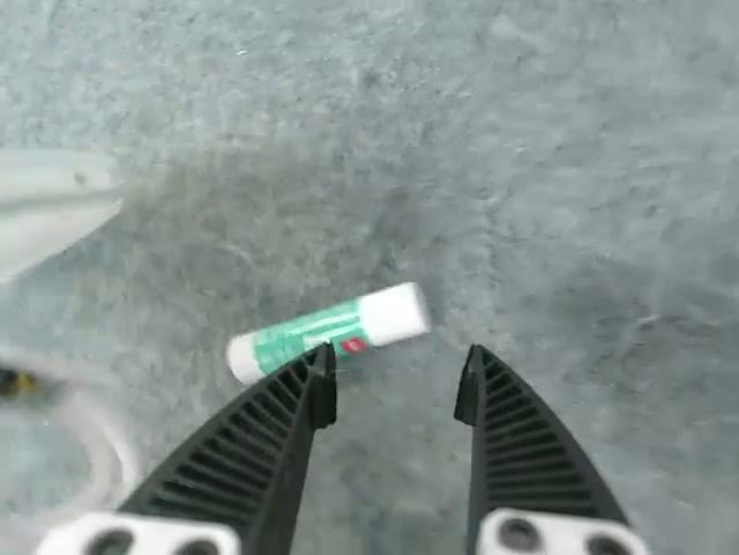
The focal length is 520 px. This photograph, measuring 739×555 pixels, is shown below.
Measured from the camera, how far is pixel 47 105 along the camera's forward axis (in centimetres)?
34.5

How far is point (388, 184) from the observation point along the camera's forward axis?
247mm

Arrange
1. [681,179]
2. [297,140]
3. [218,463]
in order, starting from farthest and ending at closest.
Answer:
1. [297,140]
2. [681,179]
3. [218,463]

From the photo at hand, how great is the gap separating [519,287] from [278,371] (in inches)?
4.64

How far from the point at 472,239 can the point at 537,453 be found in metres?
0.136

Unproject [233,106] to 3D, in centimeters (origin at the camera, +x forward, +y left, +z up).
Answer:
(29.1, 8.2, 9.5)

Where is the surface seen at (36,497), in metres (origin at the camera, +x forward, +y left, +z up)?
(0.272, 0.180, -0.115)

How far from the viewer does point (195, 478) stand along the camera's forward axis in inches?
3.48

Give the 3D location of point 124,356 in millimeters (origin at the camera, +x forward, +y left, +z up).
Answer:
(274, 134, -41)

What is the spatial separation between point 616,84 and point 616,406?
0.132m

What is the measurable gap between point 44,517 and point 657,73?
1.170ft

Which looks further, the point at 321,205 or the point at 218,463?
the point at 321,205

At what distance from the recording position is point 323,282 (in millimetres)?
244

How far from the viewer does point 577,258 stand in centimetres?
20.0

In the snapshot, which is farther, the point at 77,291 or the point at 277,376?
the point at 77,291

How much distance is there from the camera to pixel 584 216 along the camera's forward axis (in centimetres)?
20.5

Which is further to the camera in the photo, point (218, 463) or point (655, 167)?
point (655, 167)

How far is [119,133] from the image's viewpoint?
1.041 feet

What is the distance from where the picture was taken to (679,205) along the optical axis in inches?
7.60

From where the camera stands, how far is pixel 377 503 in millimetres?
208

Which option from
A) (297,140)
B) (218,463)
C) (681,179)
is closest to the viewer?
(218,463)

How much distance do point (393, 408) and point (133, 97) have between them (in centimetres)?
25.0

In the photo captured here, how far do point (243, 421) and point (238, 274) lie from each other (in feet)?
0.555
